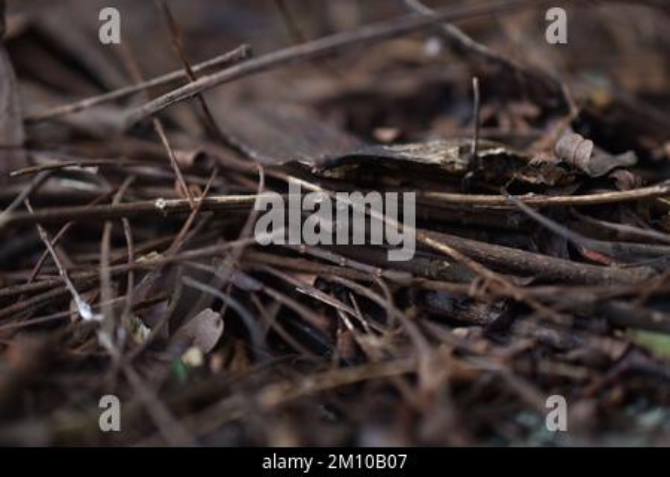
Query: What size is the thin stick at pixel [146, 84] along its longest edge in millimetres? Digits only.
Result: 93
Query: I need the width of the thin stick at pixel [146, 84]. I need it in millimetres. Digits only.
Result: 4
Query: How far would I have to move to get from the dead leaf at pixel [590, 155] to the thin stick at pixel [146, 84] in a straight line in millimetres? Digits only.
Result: 183
